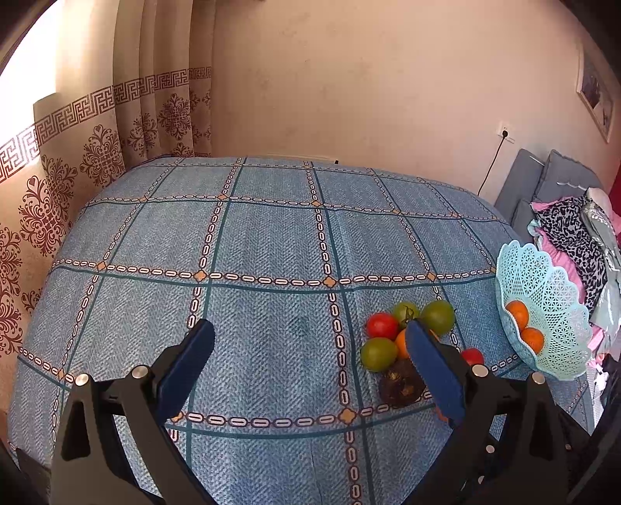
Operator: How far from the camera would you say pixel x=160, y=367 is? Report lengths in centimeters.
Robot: 6.6
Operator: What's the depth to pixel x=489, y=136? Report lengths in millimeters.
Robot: 912
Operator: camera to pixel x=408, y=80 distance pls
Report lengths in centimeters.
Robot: 77.6
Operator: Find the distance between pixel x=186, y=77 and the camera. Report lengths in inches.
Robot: 18.0
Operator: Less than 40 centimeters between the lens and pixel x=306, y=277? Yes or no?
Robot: Yes
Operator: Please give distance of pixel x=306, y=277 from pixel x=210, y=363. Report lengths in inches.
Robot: 4.8
